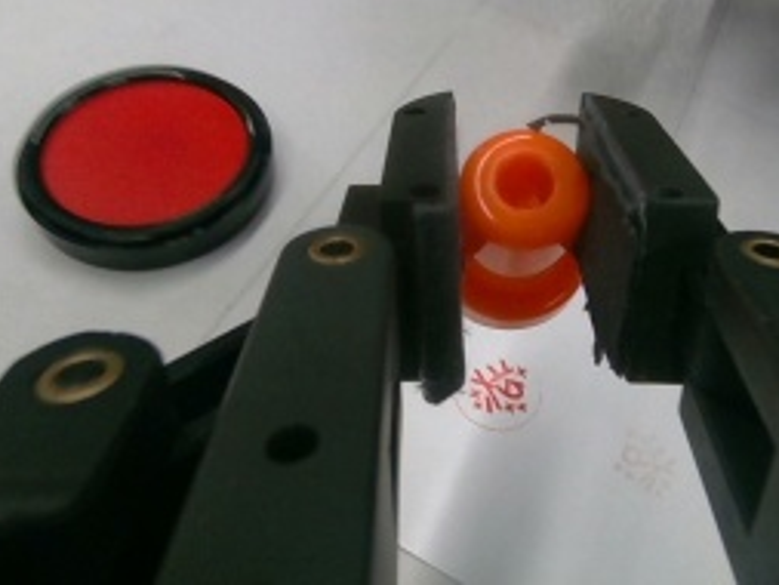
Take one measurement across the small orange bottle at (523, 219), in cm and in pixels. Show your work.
Real span ≈ 3.0 cm
Endpoints: (523, 130), (523, 324)
Span in pixels = 324 - 130 = 194 px
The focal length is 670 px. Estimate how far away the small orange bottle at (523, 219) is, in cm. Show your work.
Distance from the camera = focal length * real span / span in pixels = 670 * 3.0 / 194 = 10.4 cm
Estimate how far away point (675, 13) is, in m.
0.289
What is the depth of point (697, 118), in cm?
25.1
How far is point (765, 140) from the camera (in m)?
0.249
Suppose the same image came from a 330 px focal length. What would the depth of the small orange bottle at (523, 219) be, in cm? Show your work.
Distance from the camera = focal length * real span / span in pixels = 330 * 3.0 / 194 = 5.1 cm
